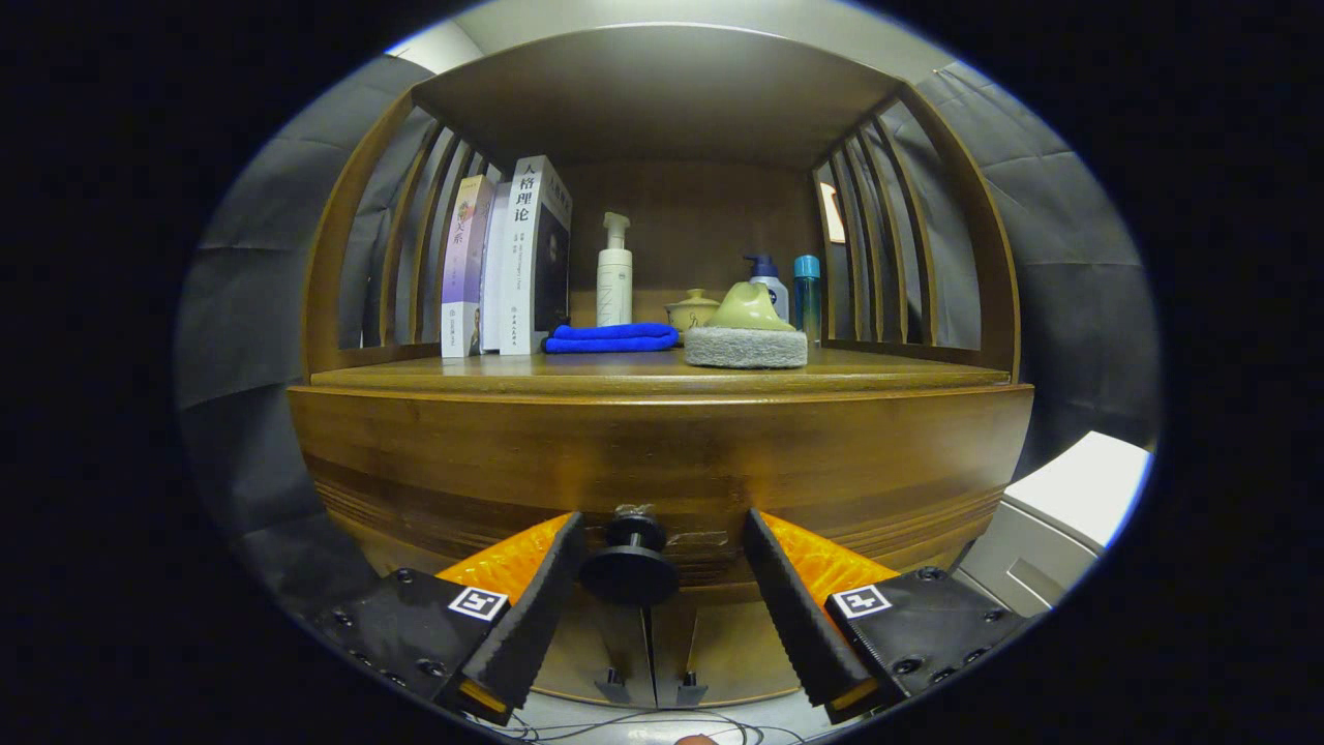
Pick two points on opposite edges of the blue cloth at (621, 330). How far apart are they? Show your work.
Actual size ≈ 12.6 cm
Endpoints: (552, 333), (674, 329)
Size in the image = √((674 - 552)² + (333 - 329)²) = 122 px
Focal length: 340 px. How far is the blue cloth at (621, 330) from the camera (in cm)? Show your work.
Distance from the camera = focal length × actual size / size in the image = 340 × 12.6 / 122 = 35.1 cm
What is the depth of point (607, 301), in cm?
38.4
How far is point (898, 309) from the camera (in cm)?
29.7
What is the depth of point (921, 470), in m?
0.149
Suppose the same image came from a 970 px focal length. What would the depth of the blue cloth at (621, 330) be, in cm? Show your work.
Distance from the camera = focal length × actual size / size in the image = 970 × 12.6 / 122 = 100.2 cm
